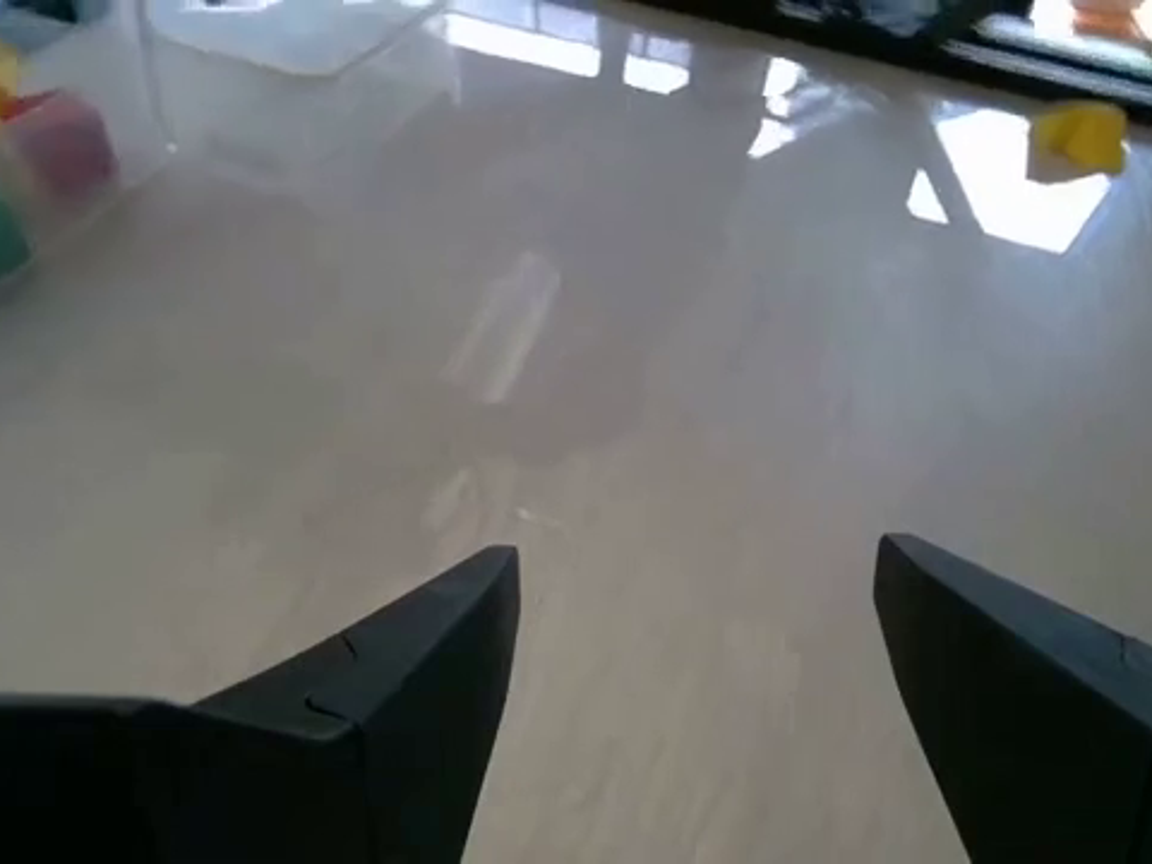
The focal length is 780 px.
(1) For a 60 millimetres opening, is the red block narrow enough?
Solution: Yes
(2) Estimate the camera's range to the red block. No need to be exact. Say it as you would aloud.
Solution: Three hundred twenty millimetres
